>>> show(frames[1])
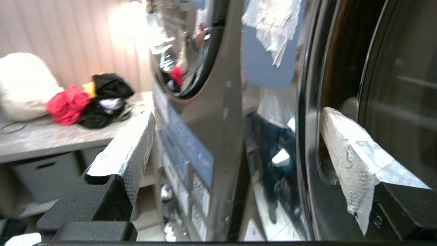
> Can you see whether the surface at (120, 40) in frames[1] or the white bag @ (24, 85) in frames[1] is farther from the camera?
The surface at (120, 40) in frames[1]
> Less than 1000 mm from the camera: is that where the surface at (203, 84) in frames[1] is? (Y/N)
Y
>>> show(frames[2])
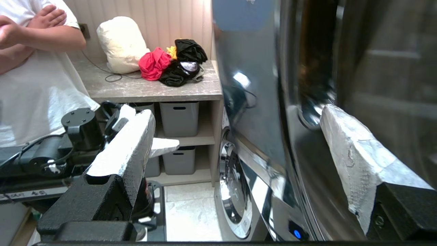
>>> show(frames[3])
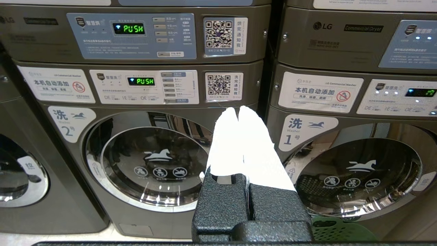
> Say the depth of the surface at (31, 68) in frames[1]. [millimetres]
1139 mm
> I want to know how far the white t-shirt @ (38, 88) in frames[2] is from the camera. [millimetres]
898 mm
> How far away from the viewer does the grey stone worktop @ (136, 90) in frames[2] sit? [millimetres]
1286 mm
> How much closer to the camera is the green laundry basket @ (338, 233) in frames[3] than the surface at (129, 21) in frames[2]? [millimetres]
413 mm
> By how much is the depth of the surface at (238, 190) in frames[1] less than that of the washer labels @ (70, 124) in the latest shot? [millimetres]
238 mm
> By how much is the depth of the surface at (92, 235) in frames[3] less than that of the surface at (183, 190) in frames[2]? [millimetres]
567 mm
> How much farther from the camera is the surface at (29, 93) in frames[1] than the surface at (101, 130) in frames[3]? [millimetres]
391 mm
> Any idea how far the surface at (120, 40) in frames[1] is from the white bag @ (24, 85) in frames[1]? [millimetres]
586 mm
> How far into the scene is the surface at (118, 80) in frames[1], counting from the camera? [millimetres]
1232 mm
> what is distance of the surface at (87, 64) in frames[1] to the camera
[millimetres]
1387 mm
